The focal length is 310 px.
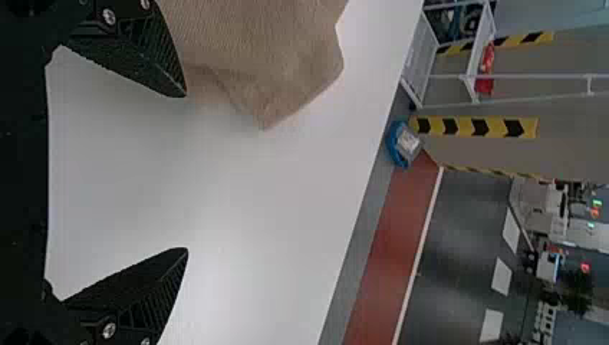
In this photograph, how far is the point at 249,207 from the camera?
0.338m

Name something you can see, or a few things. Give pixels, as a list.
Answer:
- towel (272, 65)

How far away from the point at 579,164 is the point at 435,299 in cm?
202.8

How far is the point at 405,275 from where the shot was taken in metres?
2.698

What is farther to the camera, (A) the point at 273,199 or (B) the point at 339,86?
(B) the point at 339,86

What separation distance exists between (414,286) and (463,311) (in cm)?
207.9

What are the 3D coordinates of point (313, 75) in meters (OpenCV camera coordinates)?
(0.005, -0.097, 0.316)

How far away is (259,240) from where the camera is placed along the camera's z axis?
0.354 m

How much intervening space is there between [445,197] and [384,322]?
145.8 cm

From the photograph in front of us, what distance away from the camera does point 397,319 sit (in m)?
2.665

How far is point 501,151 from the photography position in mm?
2186

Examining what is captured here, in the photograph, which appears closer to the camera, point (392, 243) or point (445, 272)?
point (392, 243)

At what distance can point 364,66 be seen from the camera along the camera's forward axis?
0.464 meters

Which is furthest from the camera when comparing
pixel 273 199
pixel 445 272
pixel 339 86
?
pixel 445 272

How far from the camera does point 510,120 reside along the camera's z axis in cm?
192.1

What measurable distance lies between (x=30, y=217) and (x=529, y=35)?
2.614 meters

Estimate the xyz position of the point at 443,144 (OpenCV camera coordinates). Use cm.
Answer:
(103.2, -20.6, 239.8)

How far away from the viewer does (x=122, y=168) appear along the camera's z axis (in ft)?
0.796
